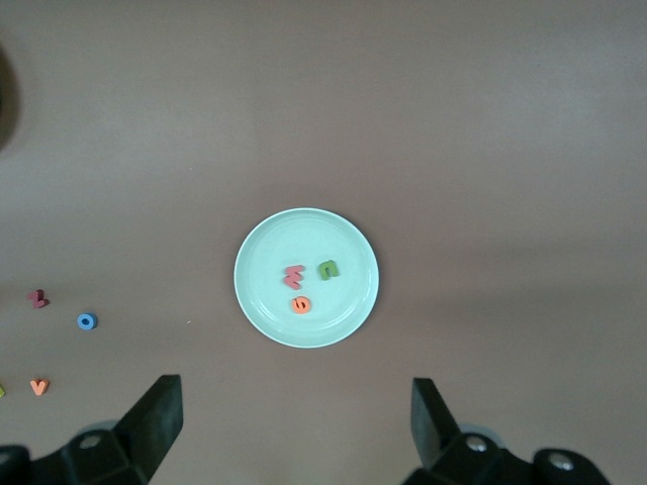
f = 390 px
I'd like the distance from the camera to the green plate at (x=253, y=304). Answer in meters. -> Approx. 0.556 m
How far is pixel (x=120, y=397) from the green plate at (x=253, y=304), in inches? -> Approx. 10.7 in
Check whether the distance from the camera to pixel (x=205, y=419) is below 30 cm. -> No
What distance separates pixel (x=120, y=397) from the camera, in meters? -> Approx. 0.607 m
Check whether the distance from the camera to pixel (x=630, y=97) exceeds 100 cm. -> No
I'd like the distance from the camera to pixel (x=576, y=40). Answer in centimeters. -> Approx. 48.9 cm
